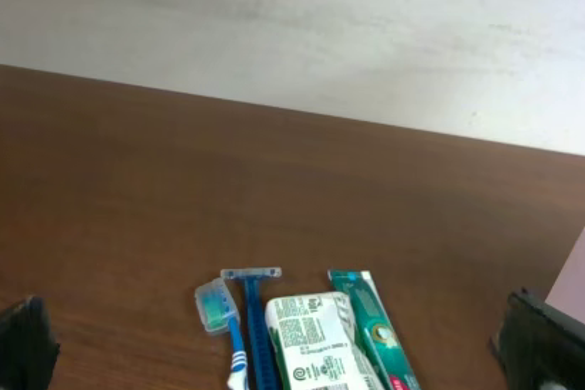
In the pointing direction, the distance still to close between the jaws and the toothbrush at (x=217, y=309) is 0.161 m.
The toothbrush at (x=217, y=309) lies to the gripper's left.
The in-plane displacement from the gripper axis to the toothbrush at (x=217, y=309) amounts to 0.040 m to the left and 0.155 m down.
